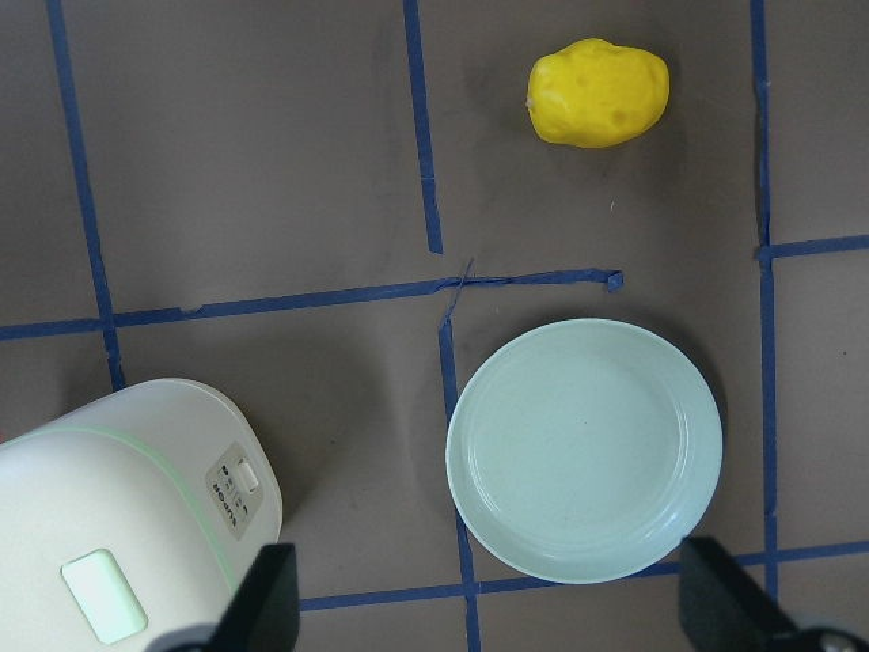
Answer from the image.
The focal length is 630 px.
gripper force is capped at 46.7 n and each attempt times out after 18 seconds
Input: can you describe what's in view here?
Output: a dull grey-brown surface is marked with a rough grid of tape, and a pale round plate sits empty on it. a lumpy yellow object rests near the top, and a white rounded appliance with a small control panel is at the lower left. dark gripper fingers show at the bottom edge.
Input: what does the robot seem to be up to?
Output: it looks like it may be about to move an item on the table, though nothing is being held between the fingers yet.
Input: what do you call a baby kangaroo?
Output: a baby kangaroo is called a joey.
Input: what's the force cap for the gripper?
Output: the gripper force is capped at 46.7 n.
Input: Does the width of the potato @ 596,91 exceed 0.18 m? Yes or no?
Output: No
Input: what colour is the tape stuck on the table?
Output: blue
